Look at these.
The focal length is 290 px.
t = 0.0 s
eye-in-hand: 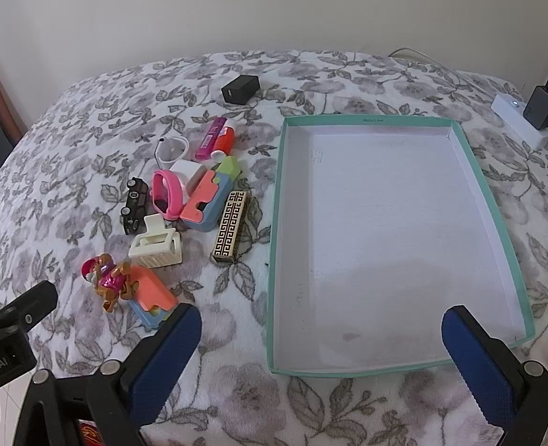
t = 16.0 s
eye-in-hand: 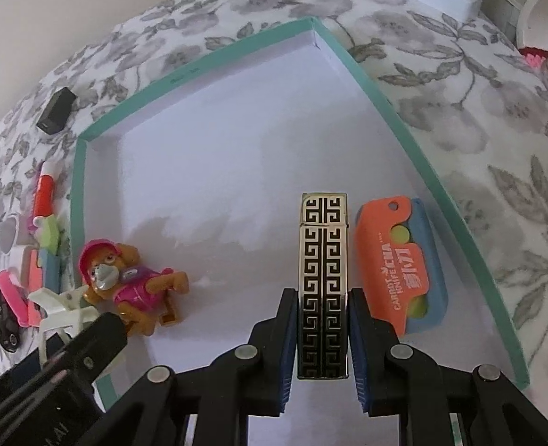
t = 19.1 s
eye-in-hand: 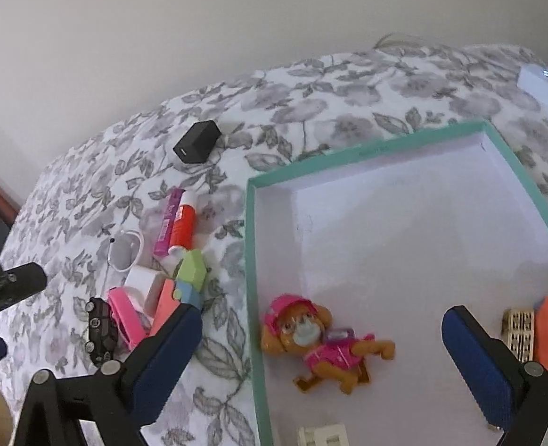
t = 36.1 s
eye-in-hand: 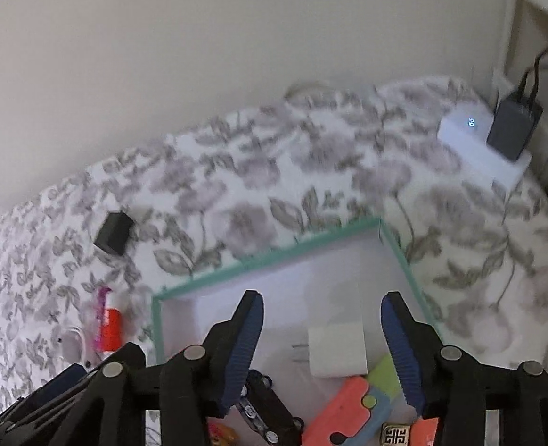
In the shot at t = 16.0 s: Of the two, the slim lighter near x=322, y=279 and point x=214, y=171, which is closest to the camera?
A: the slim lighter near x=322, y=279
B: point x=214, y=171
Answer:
A
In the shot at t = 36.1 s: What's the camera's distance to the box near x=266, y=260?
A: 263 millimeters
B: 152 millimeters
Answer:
A
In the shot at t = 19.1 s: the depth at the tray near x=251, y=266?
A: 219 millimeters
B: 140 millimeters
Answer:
A
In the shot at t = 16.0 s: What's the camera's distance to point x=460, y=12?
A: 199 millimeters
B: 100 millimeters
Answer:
A
